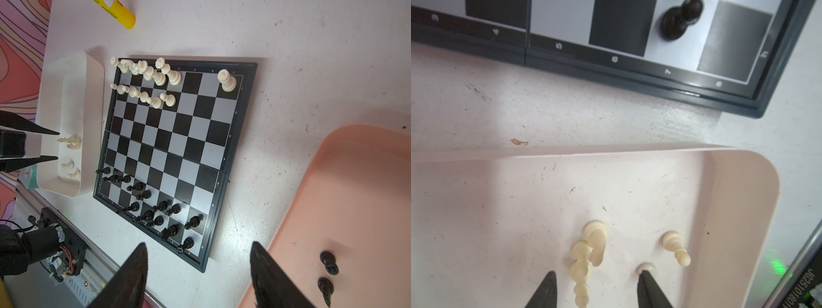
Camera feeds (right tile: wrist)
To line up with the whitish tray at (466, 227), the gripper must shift left.
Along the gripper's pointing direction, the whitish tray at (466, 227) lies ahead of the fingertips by 6cm.
